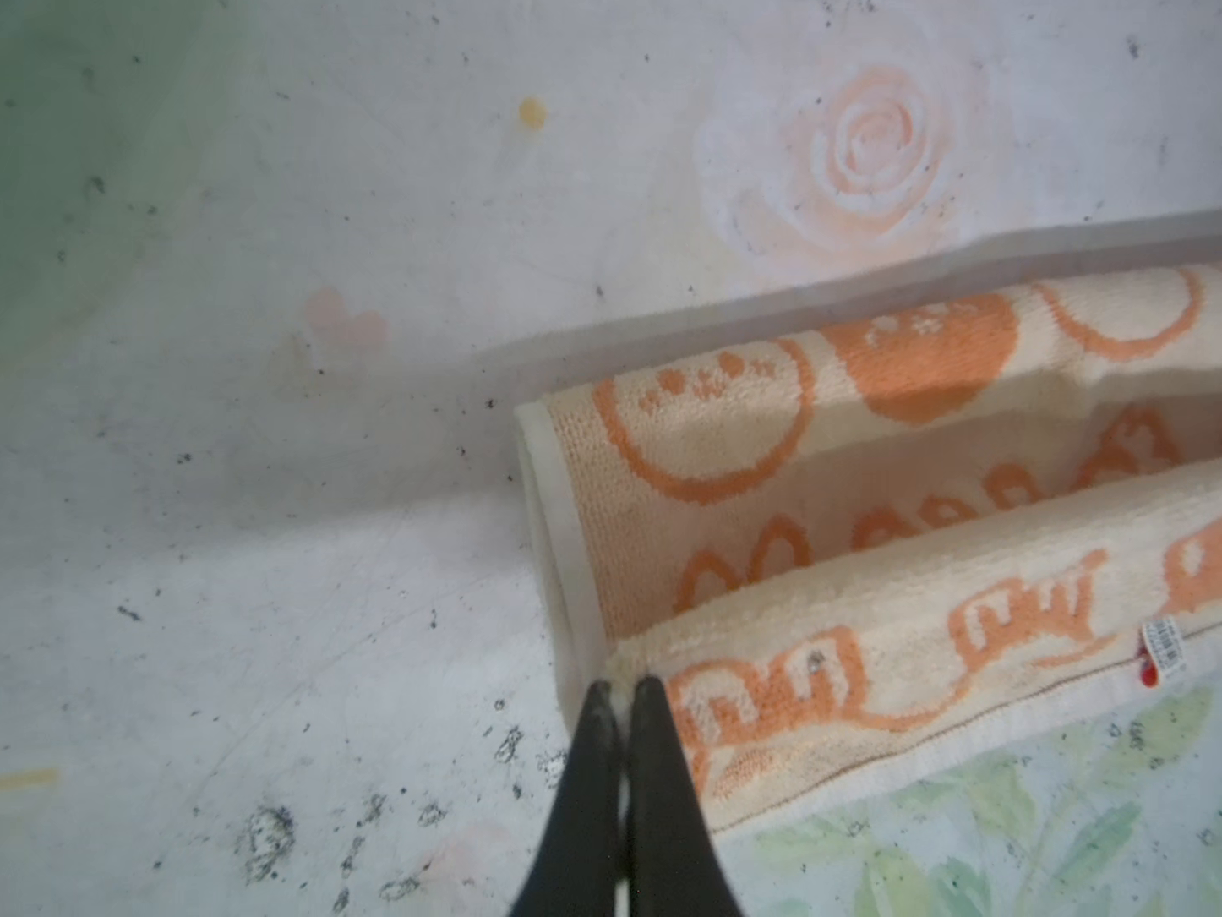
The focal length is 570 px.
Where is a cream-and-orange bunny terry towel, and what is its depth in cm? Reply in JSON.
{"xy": [1166, 412], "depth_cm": 15.4}
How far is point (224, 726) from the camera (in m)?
0.128
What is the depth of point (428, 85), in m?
0.119
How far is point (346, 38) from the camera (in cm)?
11.5
